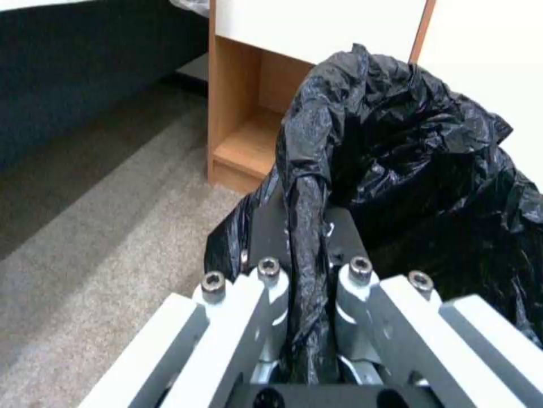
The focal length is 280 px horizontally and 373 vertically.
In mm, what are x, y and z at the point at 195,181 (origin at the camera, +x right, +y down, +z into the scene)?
(-193, -42, 708)

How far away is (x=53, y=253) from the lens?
512mm

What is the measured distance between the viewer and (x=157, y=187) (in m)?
0.674

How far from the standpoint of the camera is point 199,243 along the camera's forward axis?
577 mm

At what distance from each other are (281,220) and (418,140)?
0.105 metres

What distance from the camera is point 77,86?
1.355 feet

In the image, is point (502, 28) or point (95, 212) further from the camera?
point (95, 212)

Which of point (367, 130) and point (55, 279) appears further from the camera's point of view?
point (55, 279)

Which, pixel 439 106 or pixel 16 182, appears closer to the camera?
pixel 439 106

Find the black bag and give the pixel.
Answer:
[407,170]

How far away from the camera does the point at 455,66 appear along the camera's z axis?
0.460 metres

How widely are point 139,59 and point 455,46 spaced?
55.5 cm

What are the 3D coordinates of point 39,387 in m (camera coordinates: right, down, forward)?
(-0.316, 0.189, 0.372)

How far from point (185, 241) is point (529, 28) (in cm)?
64.4

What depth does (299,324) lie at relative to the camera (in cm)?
9.0

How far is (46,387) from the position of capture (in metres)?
0.372

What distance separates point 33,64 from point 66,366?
311 millimetres

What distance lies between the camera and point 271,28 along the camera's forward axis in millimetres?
513
